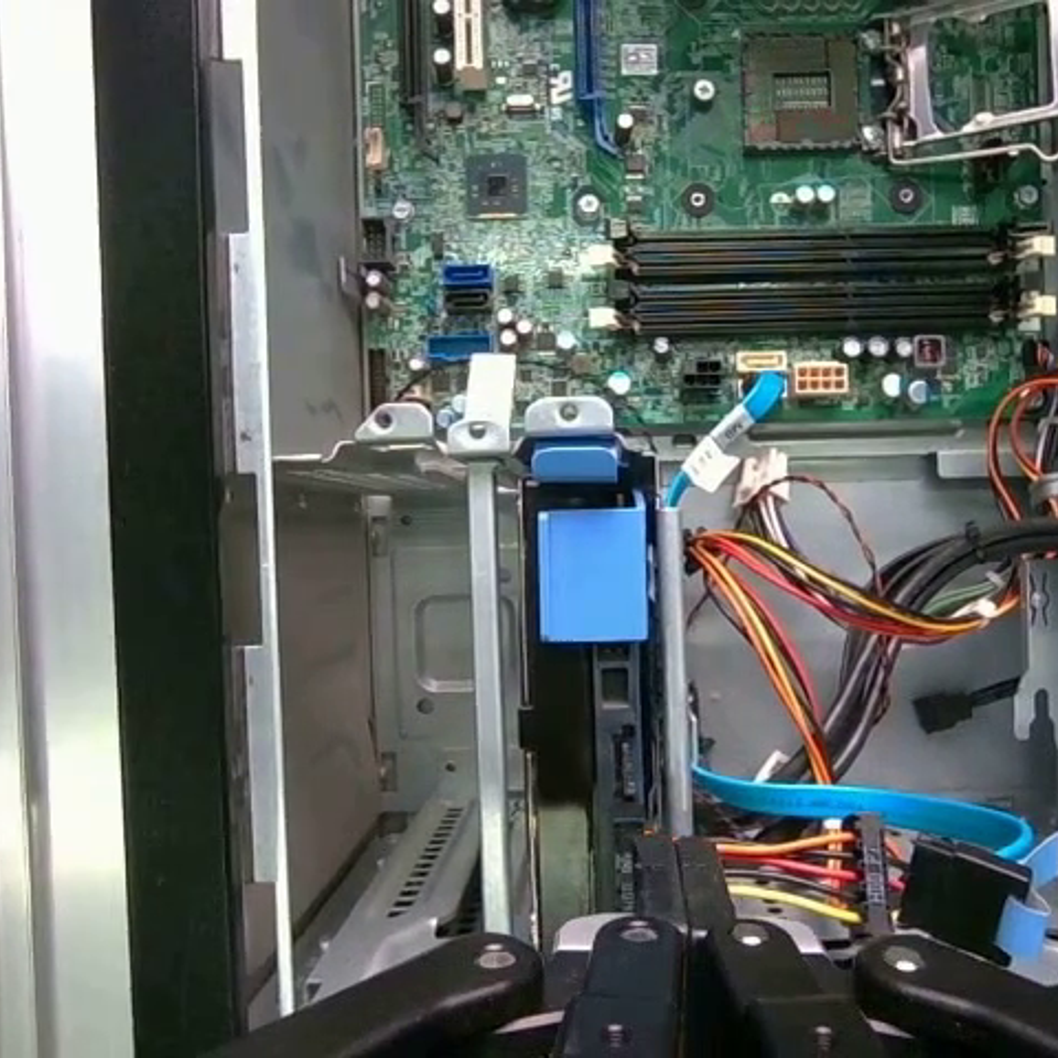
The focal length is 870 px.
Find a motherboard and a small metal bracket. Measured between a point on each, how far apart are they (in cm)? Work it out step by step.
Motherboard: pixel (646, 199), depth: about 31.3 cm
Small metal bracket: pixel (915, 131), depth: about 31.1 cm
Offset across the image: about 10.0 cm
Depth offset = 31.3 - 31.1 = 0.2 cm
Total distance = sqrt(offset across the image^2 + depth offset^2) = sqrt(10.0^2 + 0.2^2) = 10.0 cm
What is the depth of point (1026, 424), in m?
0.318
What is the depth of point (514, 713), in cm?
18.1
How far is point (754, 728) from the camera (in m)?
0.330
